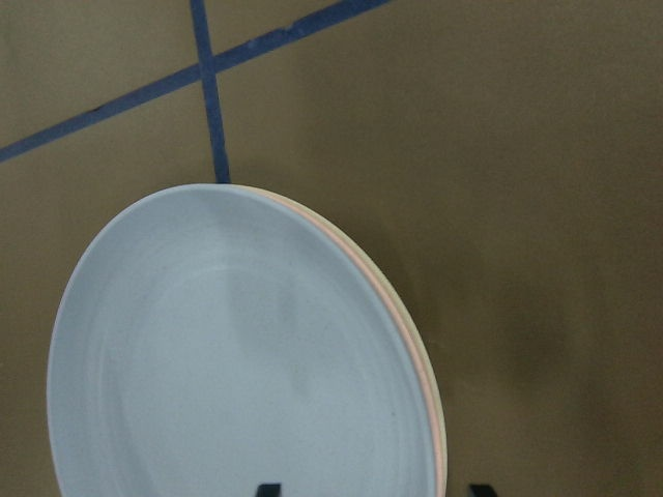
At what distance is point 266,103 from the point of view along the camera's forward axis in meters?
0.251

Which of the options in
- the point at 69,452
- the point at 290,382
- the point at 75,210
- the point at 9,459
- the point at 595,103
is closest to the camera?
the point at 595,103

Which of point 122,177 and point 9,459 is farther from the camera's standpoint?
point 9,459

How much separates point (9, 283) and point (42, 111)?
0.130 m

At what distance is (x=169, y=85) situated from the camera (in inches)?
11.07

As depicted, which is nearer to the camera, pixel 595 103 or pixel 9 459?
pixel 595 103

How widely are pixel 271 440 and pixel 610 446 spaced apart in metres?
0.148

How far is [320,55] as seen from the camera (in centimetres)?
23.7

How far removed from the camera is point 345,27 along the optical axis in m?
0.230

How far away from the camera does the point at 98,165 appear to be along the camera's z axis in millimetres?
309

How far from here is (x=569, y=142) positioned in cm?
19.0

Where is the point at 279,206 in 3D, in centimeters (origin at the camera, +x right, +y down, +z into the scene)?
(-2.3, -1.8, 20.9)

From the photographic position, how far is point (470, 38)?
0.205 meters

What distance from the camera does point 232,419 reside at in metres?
0.247

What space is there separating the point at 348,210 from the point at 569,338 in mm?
111

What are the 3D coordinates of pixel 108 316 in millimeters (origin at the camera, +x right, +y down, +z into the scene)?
(-129, 40, 276)

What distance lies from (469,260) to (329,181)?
3.04 inches

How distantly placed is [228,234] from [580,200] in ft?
0.515

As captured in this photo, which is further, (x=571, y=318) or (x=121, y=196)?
(x=121, y=196)

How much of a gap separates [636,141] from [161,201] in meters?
0.209

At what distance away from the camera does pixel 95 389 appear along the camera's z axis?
0.282 metres

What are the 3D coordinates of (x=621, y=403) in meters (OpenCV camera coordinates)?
(0.112, 0.061, 0.186)

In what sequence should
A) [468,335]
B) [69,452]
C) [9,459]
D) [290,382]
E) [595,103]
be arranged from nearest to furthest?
[595,103] → [468,335] → [290,382] → [69,452] → [9,459]
